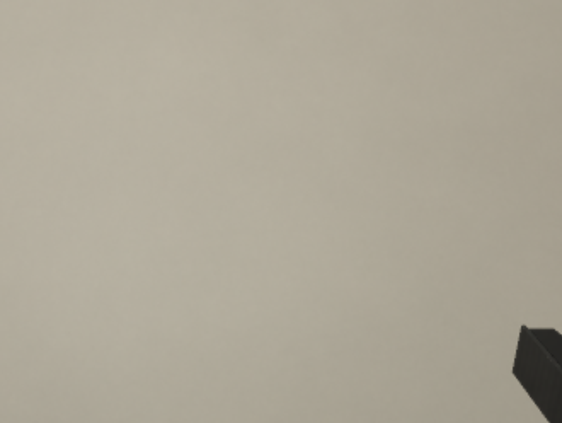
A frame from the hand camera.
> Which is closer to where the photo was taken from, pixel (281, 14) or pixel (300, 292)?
Pixel (300, 292).
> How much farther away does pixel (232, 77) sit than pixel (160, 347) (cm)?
4.6 cm.
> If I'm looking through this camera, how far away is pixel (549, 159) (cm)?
22.0 cm.
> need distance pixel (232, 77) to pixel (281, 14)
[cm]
3.5 cm.
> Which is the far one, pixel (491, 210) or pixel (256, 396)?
Pixel (491, 210).
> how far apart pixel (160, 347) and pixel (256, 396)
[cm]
2.8 cm.
